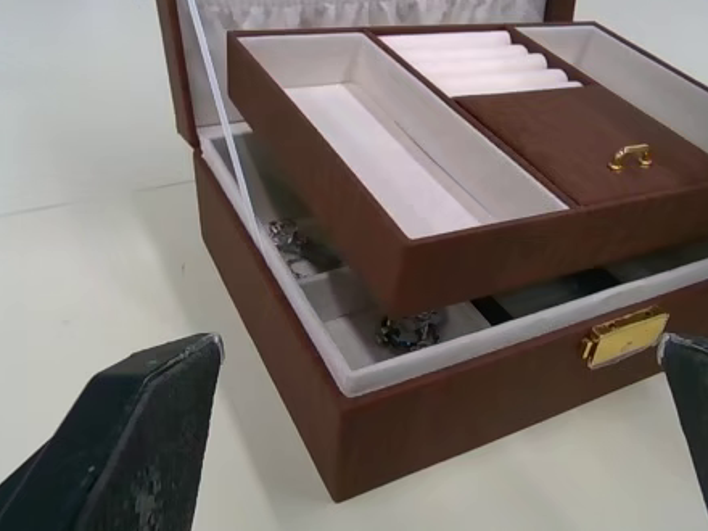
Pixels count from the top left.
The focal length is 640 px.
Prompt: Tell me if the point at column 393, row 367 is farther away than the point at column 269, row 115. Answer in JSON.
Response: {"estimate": false}

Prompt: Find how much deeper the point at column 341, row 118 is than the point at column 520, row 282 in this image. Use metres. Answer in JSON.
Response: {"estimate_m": 0.073}

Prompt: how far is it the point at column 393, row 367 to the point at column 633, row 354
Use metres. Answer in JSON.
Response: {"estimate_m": 0.112}

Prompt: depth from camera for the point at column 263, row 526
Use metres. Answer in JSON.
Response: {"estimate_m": 0.206}

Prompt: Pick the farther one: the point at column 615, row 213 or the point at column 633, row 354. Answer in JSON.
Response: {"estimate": "point at column 633, row 354"}

